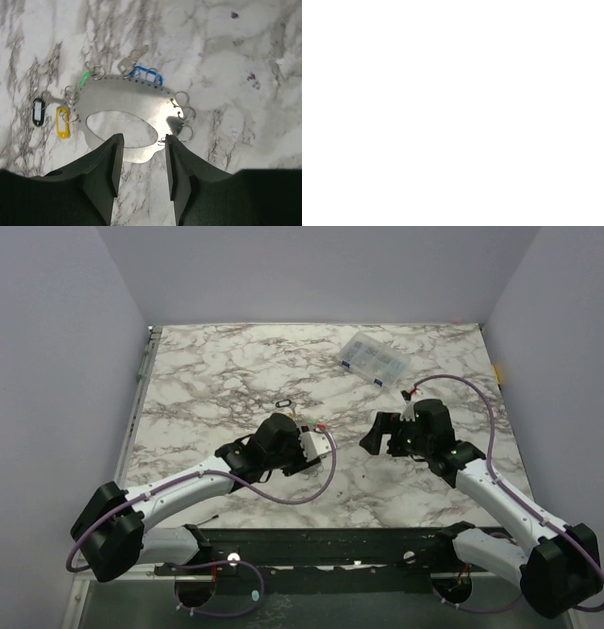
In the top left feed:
Only counting the approach direction, the silver key at column 133, row 57 is forward of the fingertip plane by 15cm.
The side-to-side move that centers the gripper on the silver key at column 133, row 57 is 2cm to the left.
